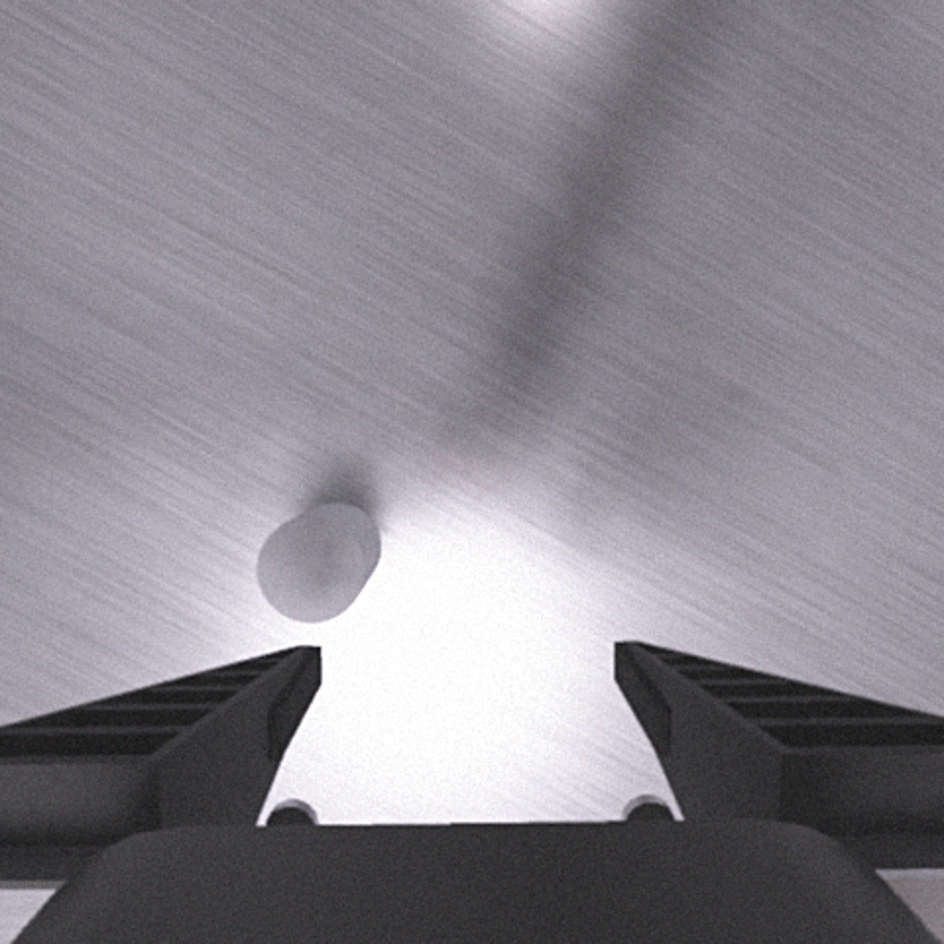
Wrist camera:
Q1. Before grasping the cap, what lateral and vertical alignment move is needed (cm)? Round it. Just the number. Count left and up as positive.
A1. 4, 2

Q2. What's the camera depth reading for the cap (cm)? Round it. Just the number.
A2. 15

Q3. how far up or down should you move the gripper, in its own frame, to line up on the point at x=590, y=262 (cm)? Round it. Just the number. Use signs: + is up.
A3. 9

